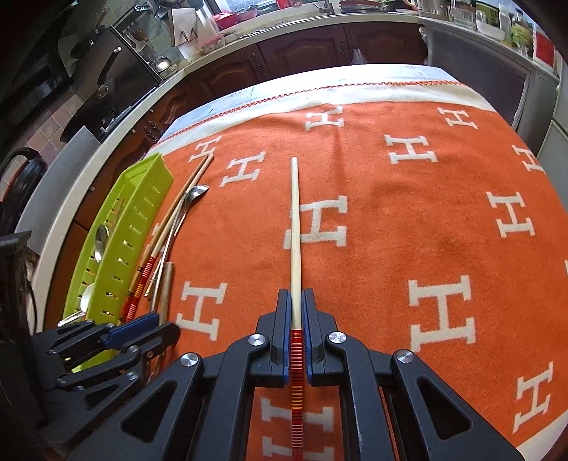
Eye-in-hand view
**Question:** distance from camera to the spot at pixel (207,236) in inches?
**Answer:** 7.5 inches

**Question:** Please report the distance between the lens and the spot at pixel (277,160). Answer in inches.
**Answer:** 8.4 inches

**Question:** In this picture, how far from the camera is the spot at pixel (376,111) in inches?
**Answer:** 8.5 inches

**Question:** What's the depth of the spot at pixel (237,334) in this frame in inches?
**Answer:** 5.4 inches

